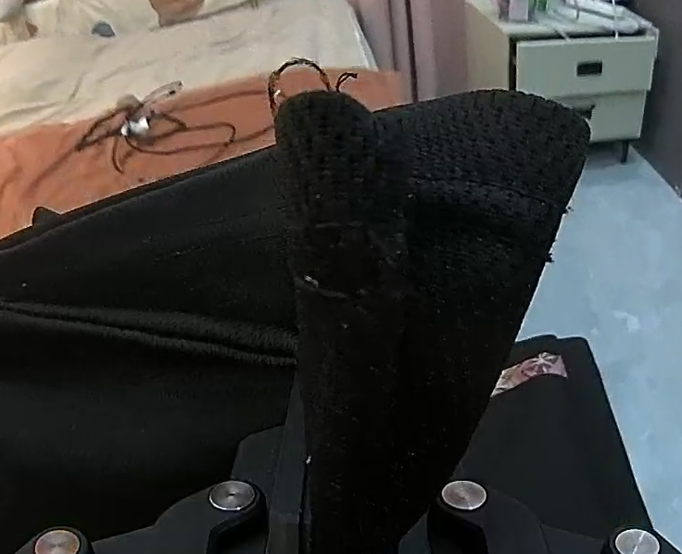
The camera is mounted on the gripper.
- the black knit cloth at column 427, row 217 distance to camera: 0.064 meters
- the point at column 396, row 536 distance to camera: 0.077 meters
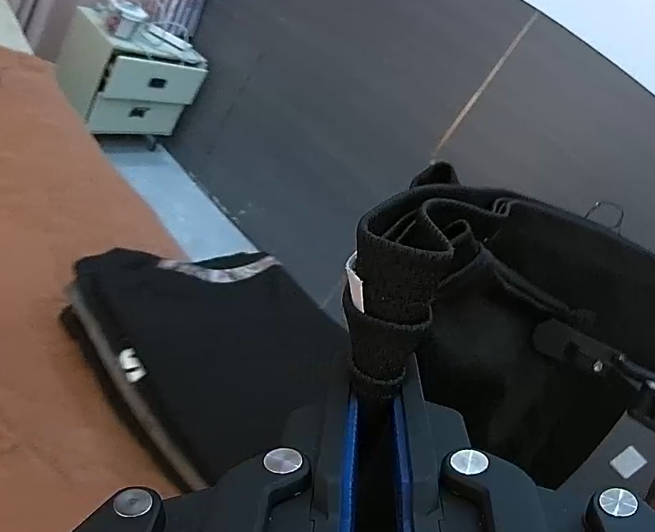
- the point at column 647, row 15 distance to camera: 0.948 meters
- the bedside cabinet at column 135, row 79 distance to camera: 1.376 meters
